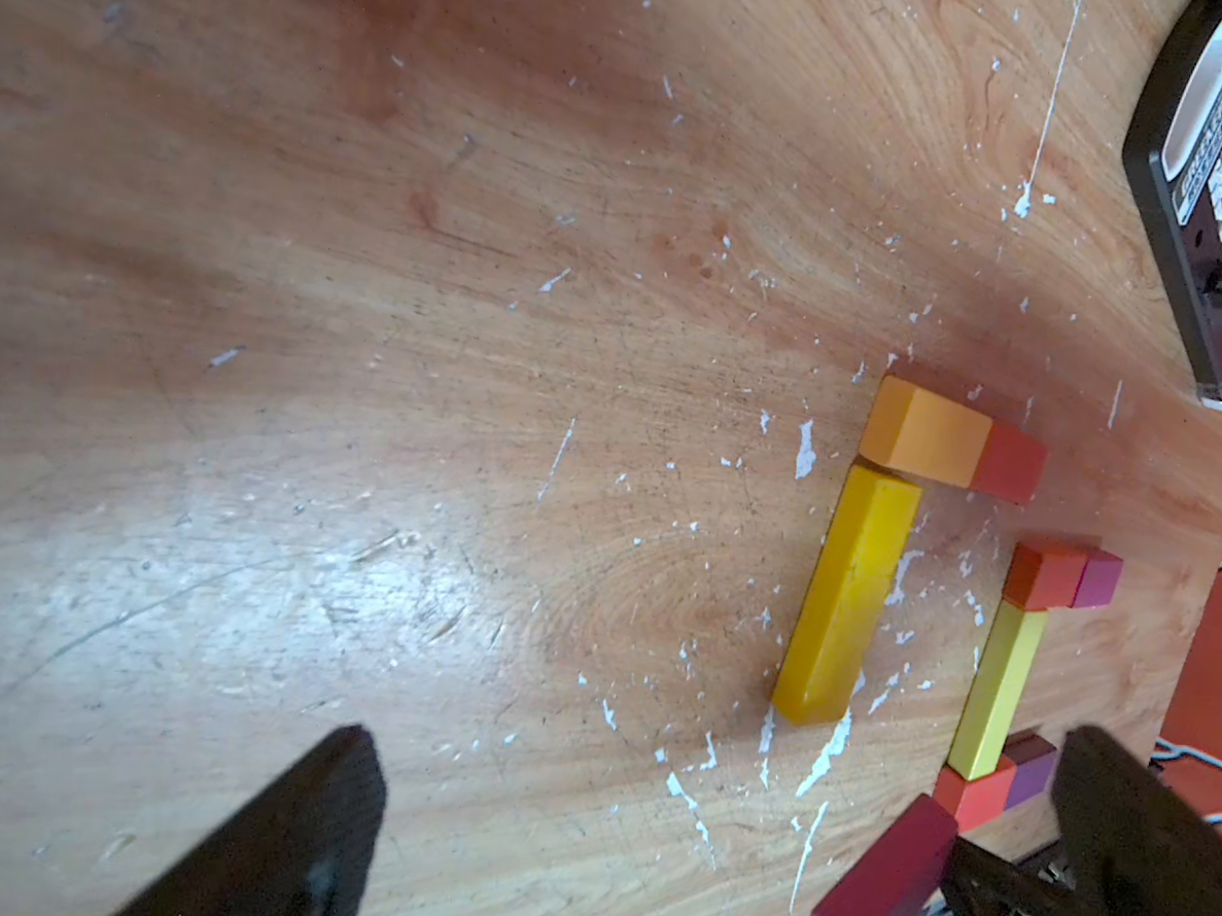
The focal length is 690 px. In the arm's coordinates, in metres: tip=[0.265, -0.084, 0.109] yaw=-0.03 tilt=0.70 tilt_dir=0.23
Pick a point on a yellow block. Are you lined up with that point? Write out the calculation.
Yellow block: pixel (846, 595)
Where the gripper would land if lowered vertically: (467, 502)
Offset right in the image: about 0.124 m
Offset up in the image: about -0.069 m
Image right, in the arm's axes = (cos(yaw), sin(yaw)) = (cos(-0.03), sin(-0.03)) = (1.000, -0.030)
Image up, in the arm's axes = (-sin(yaw), cos(yaw)) = (0.030, 1.000)
Move = offset right * image right + offset up * image up = 0.124 * (1.000, -0.030) + (-0.069) * (0.030, 1.000) = (0.122, -0.073) m
New position = tip + move = (0.265, -0.084) + (0.122, -0.073) = (0.387, -0.157) m
Distance to move = sqrt(0.122^2 + (-0.073)^2) = 0.142 m
Lined up (within 0.02 m)? 0.142 >= 0.02, so no
